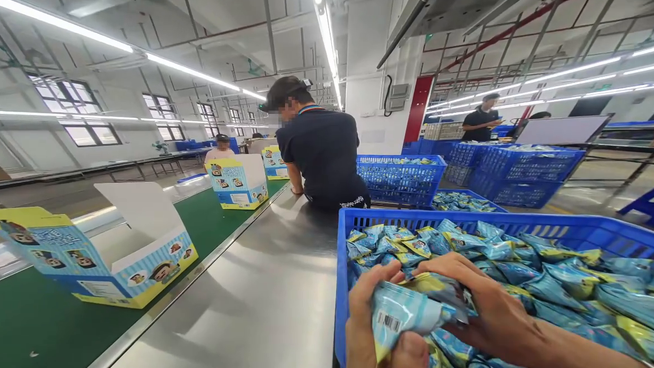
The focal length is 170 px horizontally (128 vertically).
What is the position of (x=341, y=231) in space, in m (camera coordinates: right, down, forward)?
(0.033, 0.169, 0.468)

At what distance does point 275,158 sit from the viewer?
134.1 cm

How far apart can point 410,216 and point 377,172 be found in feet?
2.619

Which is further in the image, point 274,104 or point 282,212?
point 282,212

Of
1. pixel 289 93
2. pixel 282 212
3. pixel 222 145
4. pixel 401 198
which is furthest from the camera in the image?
pixel 222 145

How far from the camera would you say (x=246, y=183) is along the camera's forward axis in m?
0.806

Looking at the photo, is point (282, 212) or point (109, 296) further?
point (282, 212)

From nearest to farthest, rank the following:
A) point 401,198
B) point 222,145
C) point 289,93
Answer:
point 289,93, point 401,198, point 222,145

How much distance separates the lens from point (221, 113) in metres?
5.873

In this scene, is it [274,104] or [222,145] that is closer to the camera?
[274,104]

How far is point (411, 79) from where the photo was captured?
80.29 inches

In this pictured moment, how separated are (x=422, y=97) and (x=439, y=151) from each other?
60.48 inches

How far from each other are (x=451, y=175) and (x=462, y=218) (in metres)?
2.985

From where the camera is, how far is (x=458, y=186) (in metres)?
2.945

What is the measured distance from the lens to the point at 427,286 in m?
0.187

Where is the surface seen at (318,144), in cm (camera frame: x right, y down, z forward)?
(-4.5, -22.8, 78.2)

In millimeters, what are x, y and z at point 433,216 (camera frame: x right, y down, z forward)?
(316, 135, 597)

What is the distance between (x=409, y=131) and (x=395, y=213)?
219.2 centimetres

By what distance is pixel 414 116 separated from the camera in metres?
2.304

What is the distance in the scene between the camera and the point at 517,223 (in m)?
0.613

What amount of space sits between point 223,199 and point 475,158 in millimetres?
3145

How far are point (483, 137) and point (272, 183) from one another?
328.1cm

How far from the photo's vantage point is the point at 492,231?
1.880 ft
